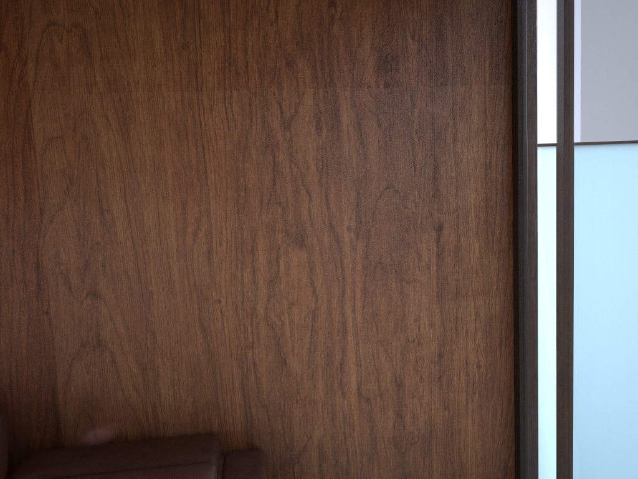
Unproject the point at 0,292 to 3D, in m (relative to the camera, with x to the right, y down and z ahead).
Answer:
(-1.10, 0.17, 1.86)

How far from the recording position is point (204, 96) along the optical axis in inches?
74.4

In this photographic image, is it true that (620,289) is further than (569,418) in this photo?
No

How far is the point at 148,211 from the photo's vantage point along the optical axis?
6.24 feet

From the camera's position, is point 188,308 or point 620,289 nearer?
point 620,289

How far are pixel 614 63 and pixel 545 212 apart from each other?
1.79 ft

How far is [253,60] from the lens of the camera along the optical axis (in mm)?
1899

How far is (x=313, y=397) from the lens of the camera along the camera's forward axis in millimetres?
2044

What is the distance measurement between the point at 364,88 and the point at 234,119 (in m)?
0.47

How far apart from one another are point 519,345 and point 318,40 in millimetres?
1336

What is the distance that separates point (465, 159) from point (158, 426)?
147 cm

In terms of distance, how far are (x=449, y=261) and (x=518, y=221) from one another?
29 centimetres

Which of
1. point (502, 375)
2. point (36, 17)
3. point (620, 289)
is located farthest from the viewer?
point (502, 375)

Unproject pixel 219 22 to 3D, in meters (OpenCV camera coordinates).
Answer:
(-0.37, -0.74, 1.87)

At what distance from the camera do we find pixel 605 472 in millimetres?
1624

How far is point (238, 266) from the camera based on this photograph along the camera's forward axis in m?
1.96

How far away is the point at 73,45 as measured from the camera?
5.97ft

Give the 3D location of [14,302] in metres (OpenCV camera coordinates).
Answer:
(-1.06, 0.20, 1.87)

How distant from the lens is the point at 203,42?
6.14 ft

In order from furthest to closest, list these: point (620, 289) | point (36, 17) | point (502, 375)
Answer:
point (502, 375) > point (36, 17) > point (620, 289)

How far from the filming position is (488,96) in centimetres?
202

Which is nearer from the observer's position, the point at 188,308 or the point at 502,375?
the point at 188,308

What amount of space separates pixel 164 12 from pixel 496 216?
137 cm
